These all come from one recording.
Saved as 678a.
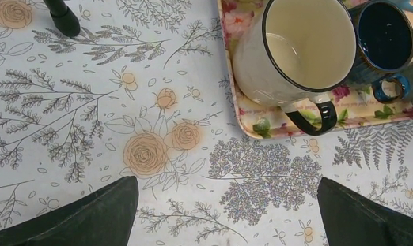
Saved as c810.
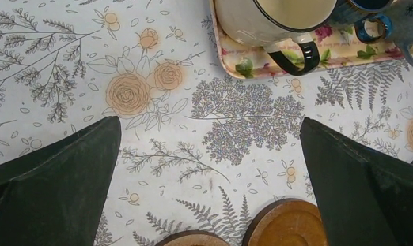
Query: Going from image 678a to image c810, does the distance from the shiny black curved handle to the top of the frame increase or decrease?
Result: decrease
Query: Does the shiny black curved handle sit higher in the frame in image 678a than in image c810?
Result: no
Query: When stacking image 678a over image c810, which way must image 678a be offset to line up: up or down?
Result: up
